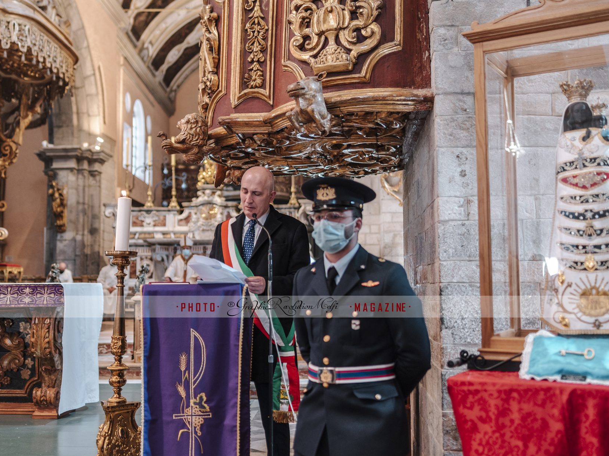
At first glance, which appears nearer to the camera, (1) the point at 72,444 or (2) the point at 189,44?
(1) the point at 72,444

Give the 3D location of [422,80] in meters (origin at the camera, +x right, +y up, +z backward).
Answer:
(0.58, 0.74, -3.03)

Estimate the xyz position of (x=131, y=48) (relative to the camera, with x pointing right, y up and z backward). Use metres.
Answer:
(-5.24, 5.45, -18.32)

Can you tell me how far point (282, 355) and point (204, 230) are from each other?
30.7ft

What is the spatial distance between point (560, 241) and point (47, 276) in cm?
1292

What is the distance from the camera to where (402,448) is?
2149mm

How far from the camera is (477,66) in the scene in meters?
2.55

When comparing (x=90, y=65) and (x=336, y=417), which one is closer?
(x=336, y=417)

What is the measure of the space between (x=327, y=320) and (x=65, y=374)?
392cm

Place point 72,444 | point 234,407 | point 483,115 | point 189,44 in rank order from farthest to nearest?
point 189,44 > point 72,444 > point 234,407 > point 483,115

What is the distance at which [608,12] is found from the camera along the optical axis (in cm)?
227

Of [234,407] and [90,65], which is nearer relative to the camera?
[234,407]

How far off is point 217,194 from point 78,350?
7389 mm

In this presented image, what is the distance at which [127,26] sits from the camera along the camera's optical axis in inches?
687

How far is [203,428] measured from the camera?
2995 mm

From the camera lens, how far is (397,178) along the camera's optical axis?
30.9 feet

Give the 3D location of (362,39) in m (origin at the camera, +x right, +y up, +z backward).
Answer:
(0.30, 0.97, -3.15)

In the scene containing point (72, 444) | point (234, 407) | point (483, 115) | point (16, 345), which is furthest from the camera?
point (16, 345)

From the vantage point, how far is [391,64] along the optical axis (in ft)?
10.0

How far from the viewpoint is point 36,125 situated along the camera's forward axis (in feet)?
45.0

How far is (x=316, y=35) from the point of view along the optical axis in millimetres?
3219

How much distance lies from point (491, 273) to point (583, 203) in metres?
0.46

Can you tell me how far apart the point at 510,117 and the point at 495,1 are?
676 millimetres
